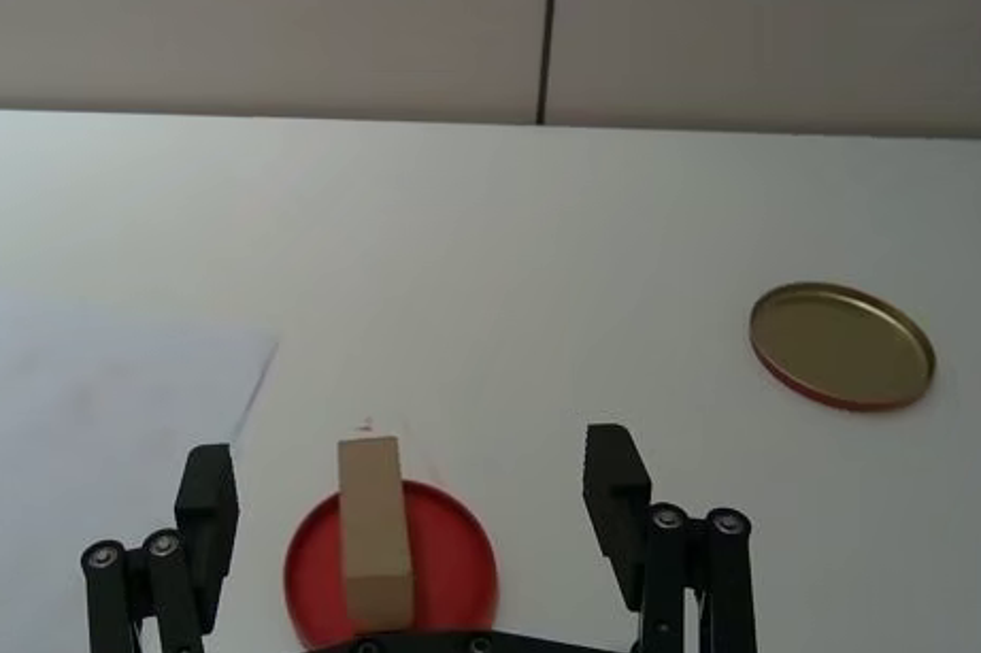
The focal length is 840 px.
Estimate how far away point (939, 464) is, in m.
0.28
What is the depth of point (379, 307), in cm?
35.5
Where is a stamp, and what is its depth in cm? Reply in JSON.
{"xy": [373, 532], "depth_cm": 22.9}
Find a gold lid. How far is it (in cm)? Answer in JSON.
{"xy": [841, 343], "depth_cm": 32.6}
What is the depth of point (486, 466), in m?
0.29
